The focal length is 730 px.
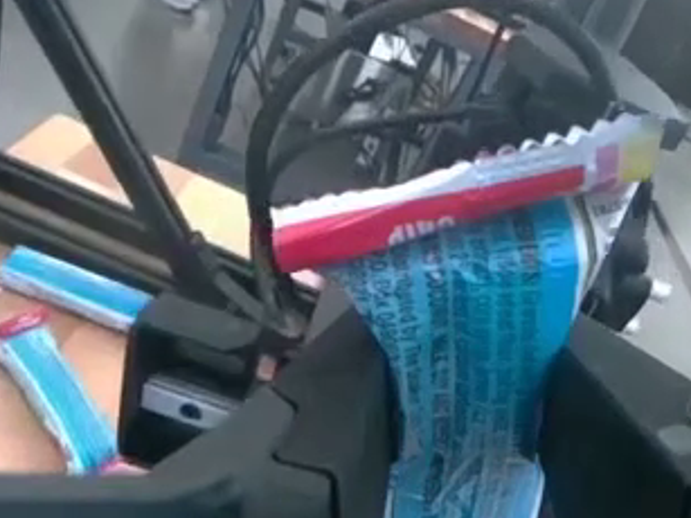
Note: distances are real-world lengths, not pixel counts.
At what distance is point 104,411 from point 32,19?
0.239 metres

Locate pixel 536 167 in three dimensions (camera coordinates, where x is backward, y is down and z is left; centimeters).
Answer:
(-8.2, -1.0, -2.2)

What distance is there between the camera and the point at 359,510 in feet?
0.255

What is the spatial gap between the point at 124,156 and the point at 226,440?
0.434 meters

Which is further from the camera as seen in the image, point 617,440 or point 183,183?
point 183,183

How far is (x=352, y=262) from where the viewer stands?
8.6cm

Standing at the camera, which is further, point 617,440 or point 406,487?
point 406,487

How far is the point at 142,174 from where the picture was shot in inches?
18.96

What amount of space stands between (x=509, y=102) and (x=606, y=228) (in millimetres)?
178

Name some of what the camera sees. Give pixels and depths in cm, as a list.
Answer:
- blue bar (462,383): 9.0 cm

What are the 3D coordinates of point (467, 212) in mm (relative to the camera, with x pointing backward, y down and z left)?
(-82, -5, -14)

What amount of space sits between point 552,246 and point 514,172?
0.034 ft

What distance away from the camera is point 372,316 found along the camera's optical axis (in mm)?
88

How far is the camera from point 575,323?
0.096 meters

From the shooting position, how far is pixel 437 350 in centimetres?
8.8

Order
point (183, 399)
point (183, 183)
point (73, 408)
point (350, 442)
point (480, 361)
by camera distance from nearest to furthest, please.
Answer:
1. point (350, 442)
2. point (480, 361)
3. point (183, 399)
4. point (73, 408)
5. point (183, 183)

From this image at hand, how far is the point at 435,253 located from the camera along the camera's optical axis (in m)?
0.085

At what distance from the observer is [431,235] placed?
8.6 cm
